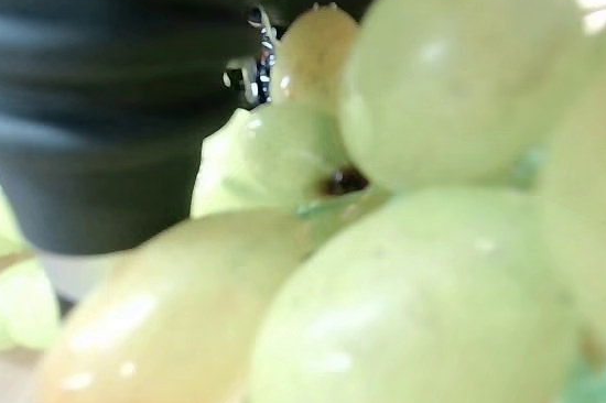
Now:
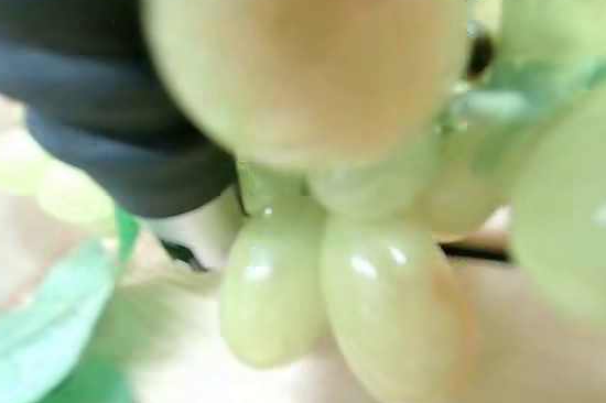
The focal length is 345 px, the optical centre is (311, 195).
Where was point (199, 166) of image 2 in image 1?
moved
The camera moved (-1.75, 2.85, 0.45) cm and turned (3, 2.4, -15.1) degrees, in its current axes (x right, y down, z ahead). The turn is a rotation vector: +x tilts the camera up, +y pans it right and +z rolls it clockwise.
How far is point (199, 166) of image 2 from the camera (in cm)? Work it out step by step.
Match in image 1: it moved, so can't triangulate
Depth ≈ 8.2 cm
